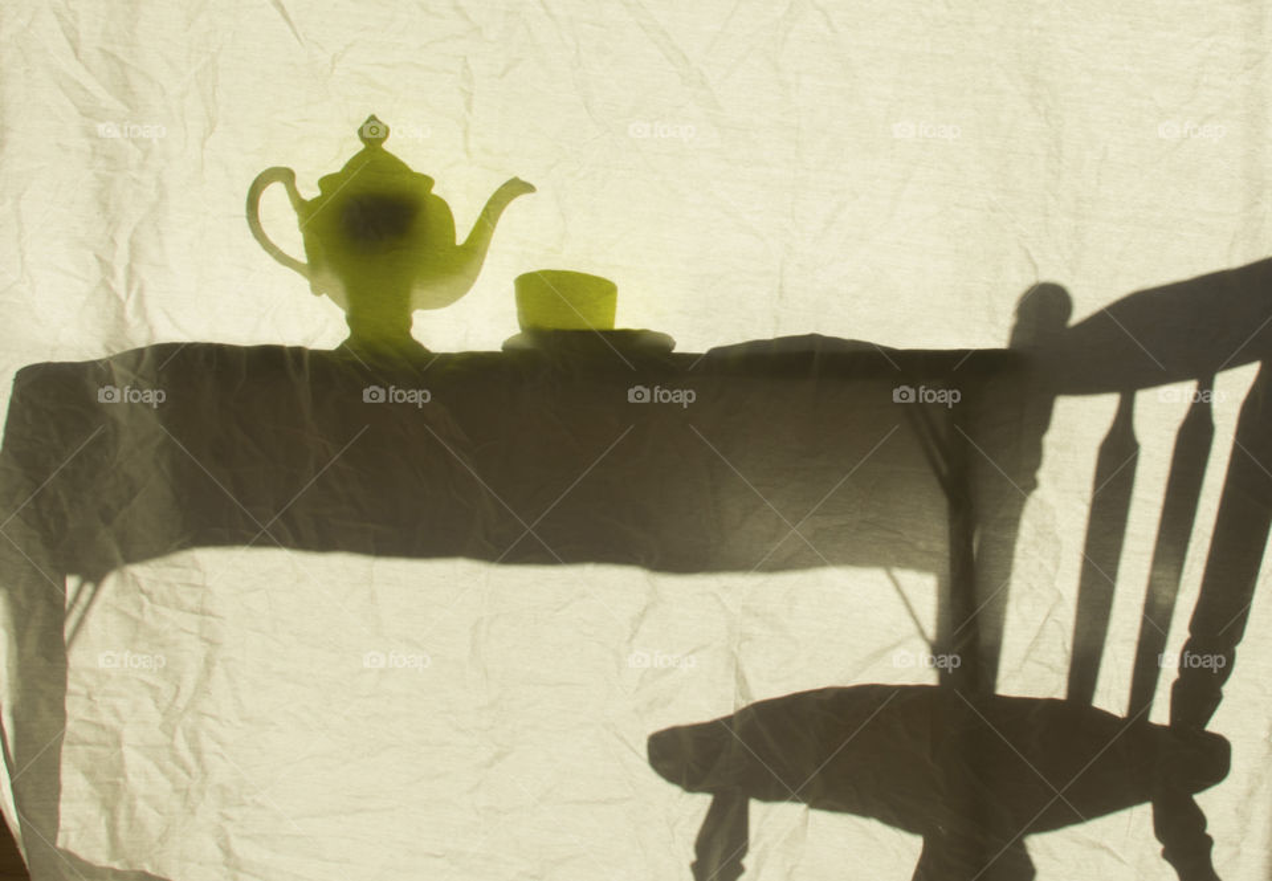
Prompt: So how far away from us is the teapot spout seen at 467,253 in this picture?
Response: about 78.2cm

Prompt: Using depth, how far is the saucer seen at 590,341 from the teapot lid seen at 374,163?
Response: about 23.1cm

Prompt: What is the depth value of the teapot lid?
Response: about 77.3cm

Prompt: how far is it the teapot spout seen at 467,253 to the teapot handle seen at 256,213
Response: about 18.1cm

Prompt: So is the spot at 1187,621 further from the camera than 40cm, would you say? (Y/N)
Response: Y

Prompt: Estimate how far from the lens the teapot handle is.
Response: about 78.5cm

